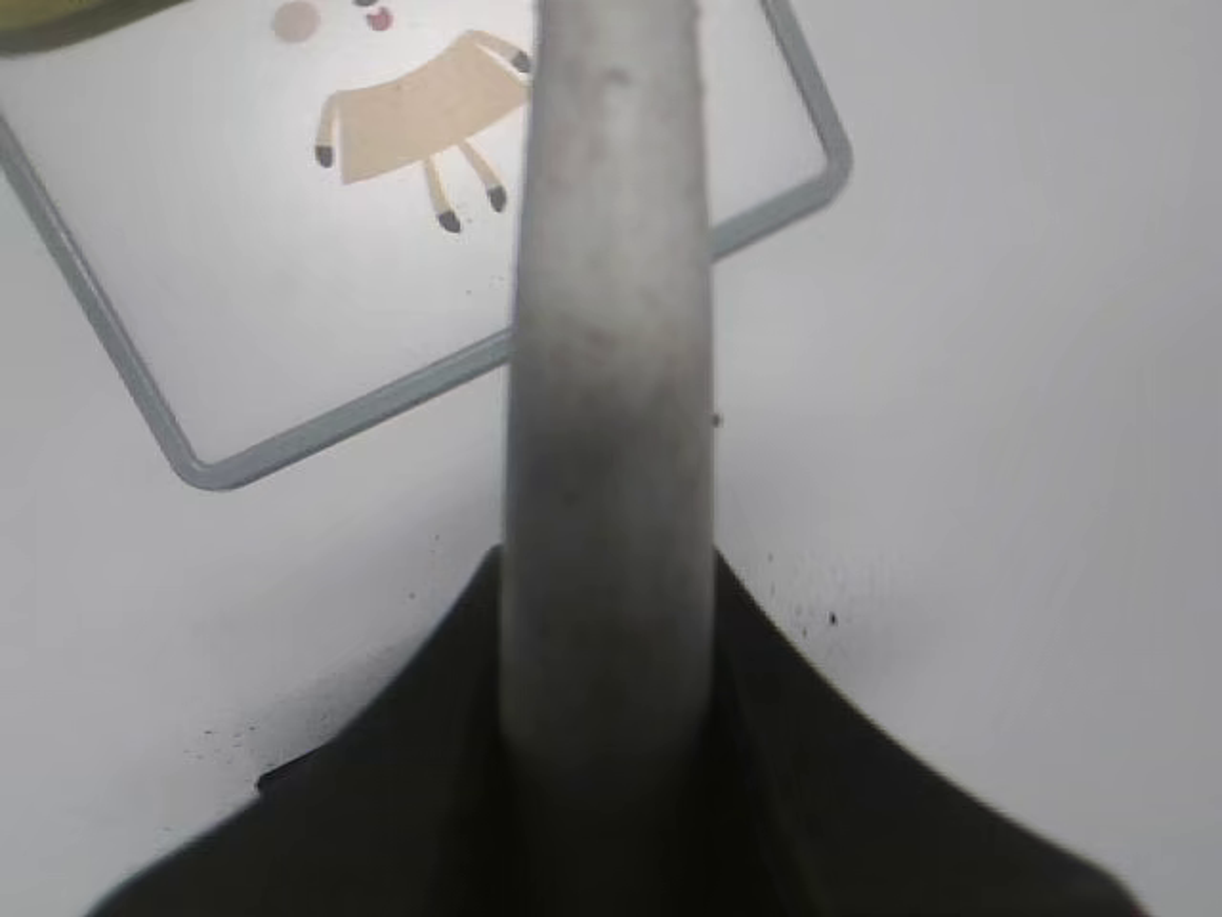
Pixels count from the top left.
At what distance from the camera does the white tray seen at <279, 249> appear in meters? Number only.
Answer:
0.277
